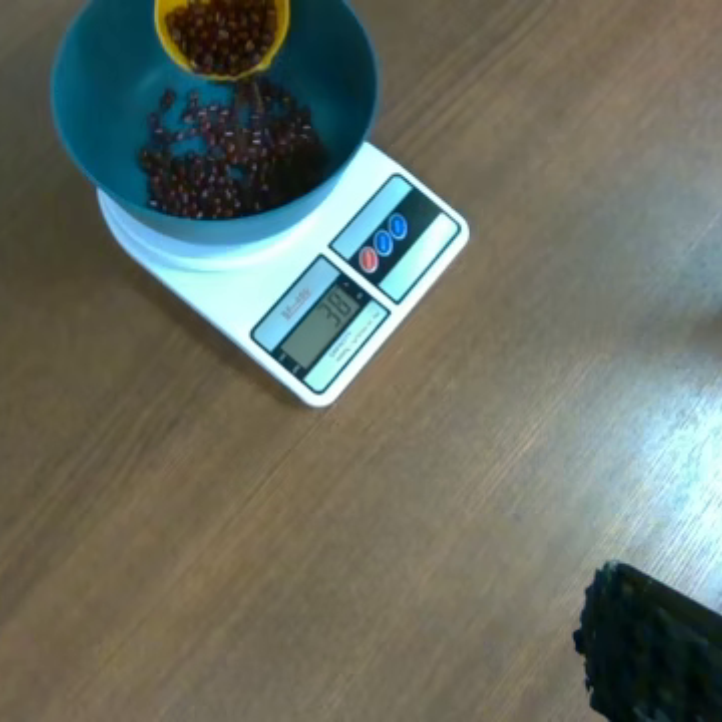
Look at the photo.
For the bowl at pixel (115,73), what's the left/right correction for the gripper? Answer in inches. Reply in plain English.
Lining my fingers up with the bowl at pixel (115,73) takes a sideways move of 4 in left.
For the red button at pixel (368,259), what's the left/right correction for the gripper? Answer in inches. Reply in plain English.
Lining my fingers up with the red button at pixel (368,259) takes a sideways move of 2 in right.
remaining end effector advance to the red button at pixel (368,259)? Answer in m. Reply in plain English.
Along the tool axis, the red button at pixel (368,259) sits beyond the tool tip by 0.31 m.
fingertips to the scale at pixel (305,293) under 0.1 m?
Nope
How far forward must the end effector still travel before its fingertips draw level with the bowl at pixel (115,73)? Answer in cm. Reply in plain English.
The approach-axis offset between the TCP and the bowl at pixel (115,73) is 34 cm.
